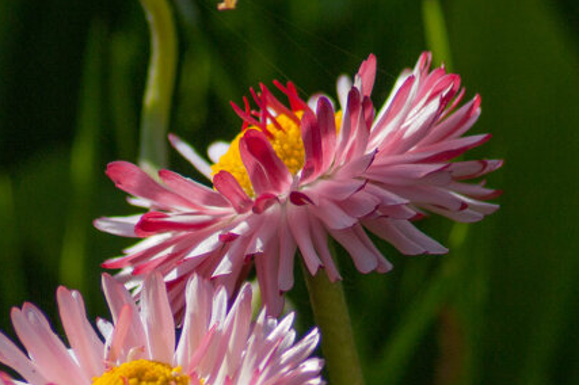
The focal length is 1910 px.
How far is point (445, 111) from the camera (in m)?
0.148
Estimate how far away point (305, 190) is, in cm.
14.5
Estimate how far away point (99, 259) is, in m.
0.253
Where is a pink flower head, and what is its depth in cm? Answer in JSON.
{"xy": [311, 186], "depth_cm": 14.6}
